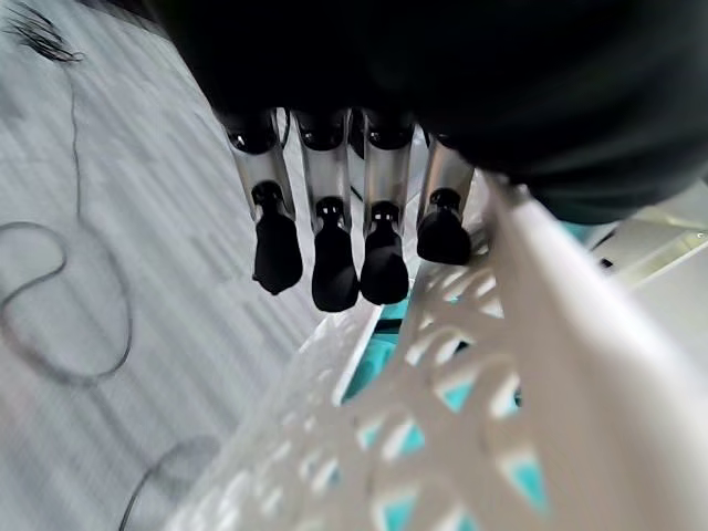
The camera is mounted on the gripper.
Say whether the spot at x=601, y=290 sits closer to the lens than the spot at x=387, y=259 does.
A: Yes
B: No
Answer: A
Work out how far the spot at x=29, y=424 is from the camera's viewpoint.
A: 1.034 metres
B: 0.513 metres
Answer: B
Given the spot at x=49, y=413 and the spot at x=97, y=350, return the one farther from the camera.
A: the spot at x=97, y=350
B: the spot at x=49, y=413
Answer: A
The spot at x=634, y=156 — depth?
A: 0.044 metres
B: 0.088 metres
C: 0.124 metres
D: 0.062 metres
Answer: D
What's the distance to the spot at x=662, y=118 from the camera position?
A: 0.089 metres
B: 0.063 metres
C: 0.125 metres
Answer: B
